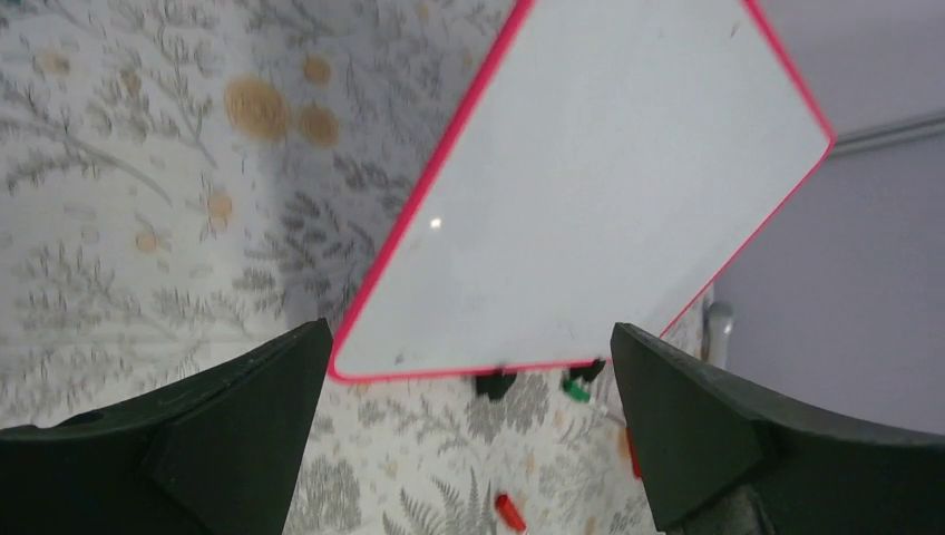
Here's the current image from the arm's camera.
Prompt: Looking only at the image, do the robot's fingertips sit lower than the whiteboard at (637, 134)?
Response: yes

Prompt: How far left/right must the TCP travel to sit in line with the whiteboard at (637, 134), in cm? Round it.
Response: right 10

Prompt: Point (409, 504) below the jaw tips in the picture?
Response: yes

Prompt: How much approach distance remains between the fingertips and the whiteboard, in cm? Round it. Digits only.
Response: 16

